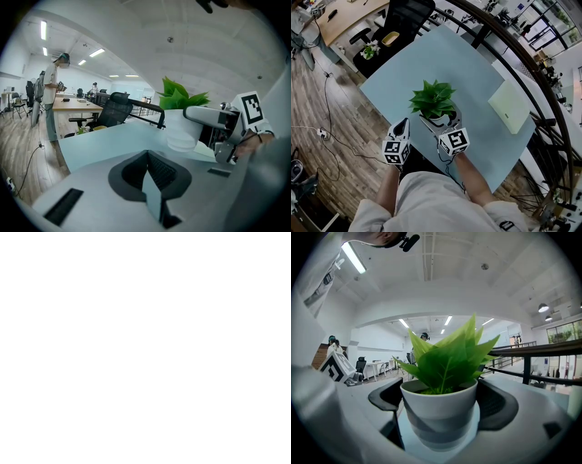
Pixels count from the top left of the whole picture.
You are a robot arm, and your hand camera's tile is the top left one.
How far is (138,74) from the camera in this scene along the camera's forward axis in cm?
258.7

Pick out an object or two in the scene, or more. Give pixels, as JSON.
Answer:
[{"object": "person", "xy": [50, 85]}, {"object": "long wooden desk", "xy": [75, 105]}]

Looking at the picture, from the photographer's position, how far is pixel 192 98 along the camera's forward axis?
0.13m

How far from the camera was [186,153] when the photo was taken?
40.2 centimetres

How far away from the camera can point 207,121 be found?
92mm

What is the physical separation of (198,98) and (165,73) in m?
4.91

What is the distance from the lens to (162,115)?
2.806ft

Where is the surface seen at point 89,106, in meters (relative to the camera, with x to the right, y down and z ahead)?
(-0.938, -0.176, 0.957)

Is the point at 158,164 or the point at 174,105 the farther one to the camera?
the point at 174,105

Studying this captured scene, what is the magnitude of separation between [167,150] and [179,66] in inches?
167.06

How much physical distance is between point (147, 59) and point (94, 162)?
3.39 meters

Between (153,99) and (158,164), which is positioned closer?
(158,164)

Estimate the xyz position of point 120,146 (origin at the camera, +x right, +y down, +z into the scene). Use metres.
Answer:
(-0.133, 0.155, 0.335)

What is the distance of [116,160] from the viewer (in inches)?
9.49

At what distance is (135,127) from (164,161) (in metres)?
0.60

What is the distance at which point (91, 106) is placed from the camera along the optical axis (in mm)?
1031

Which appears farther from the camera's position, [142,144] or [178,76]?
[178,76]

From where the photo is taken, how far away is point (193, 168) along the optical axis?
0.872 ft
